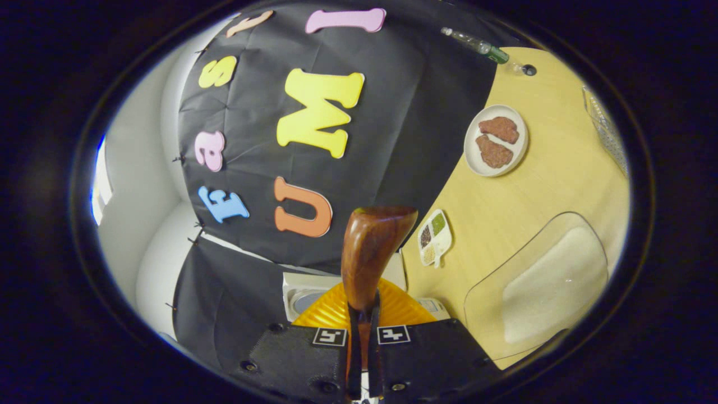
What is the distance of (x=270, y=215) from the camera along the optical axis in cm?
78.2

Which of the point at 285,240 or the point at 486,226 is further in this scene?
the point at 285,240

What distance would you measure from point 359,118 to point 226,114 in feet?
1.907

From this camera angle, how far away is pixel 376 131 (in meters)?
0.553

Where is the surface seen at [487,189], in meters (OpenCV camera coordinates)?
(0.308, -0.043, 0.352)

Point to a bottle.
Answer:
(477, 45)

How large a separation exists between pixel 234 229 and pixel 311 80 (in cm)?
93.2

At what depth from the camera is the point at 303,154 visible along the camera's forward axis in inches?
24.61

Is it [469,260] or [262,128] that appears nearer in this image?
[469,260]

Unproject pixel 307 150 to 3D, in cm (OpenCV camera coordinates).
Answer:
(-19.1, -23.1, 61.5)

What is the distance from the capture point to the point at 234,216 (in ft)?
2.628

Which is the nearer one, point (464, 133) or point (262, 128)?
point (464, 133)

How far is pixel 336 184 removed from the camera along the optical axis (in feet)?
2.229

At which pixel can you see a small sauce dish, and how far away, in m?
(433, 237), 0.527 m

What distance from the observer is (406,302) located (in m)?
0.089

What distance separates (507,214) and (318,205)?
2.155 ft

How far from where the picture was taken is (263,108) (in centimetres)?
51.5

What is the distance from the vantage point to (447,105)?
1.490 feet

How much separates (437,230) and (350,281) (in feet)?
1.626
